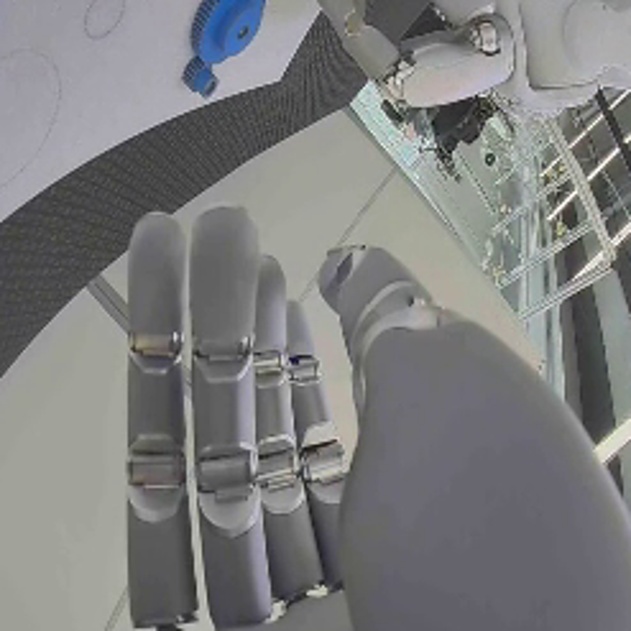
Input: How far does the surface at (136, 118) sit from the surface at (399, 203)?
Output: approx 38.8 inches
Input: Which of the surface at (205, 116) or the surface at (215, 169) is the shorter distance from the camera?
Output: Closer: the surface at (205, 116)
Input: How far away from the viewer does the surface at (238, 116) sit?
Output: It's 15.2 inches away.
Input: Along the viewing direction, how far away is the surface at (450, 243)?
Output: Close to 44.7 inches.
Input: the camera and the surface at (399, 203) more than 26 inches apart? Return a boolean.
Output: true
